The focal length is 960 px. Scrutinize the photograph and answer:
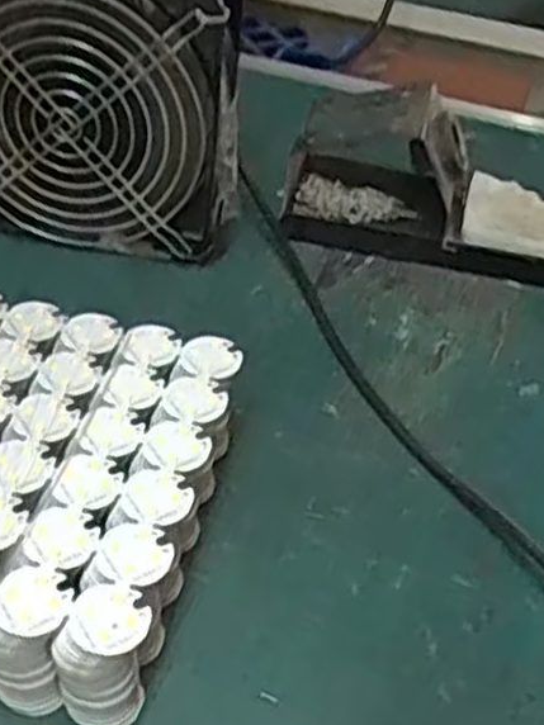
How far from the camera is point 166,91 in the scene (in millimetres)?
457

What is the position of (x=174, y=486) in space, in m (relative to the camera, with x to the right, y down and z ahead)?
(-0.034, 0.043, 0.334)

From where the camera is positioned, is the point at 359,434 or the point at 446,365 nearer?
the point at 359,434

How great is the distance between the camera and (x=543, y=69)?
2.797ft

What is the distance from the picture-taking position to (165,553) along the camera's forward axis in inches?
12.33

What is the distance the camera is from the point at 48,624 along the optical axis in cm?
29.0

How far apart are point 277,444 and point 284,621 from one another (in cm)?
9.1

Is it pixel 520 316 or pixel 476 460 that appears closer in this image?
pixel 476 460

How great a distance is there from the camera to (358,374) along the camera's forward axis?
463 millimetres

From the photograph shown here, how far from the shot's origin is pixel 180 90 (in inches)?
17.96

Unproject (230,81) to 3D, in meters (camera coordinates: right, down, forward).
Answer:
(-0.021, -0.143, 0.494)

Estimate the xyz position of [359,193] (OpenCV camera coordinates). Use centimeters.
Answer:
(5.1, -10.0, 57.2)

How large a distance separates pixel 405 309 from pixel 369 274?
0.033 metres

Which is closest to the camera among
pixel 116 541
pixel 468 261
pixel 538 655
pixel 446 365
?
pixel 116 541

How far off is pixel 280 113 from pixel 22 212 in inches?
10.86

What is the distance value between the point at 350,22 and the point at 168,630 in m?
0.644

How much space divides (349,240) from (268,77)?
0.226 metres

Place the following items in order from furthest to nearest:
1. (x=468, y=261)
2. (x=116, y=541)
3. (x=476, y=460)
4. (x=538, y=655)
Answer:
(x=468, y=261)
(x=476, y=460)
(x=538, y=655)
(x=116, y=541)

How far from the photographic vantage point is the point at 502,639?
35.9 cm

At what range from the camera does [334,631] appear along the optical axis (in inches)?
14.03

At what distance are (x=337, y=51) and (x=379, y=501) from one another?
0.598m

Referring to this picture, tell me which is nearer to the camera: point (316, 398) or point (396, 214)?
point (316, 398)

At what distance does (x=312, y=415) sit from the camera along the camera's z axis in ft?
1.452
